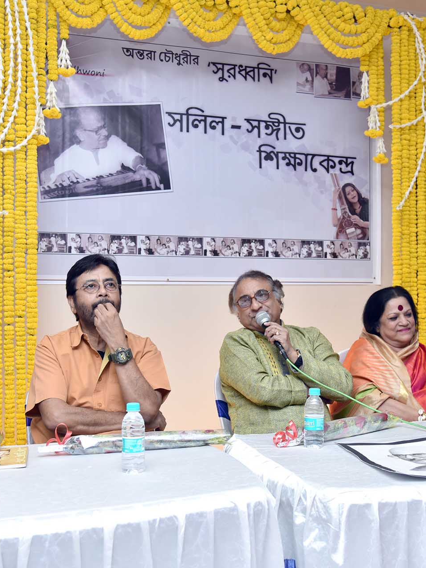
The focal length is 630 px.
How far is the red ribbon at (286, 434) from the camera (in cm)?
196.1
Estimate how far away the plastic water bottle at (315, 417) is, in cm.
191.9
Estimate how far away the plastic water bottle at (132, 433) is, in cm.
166.4
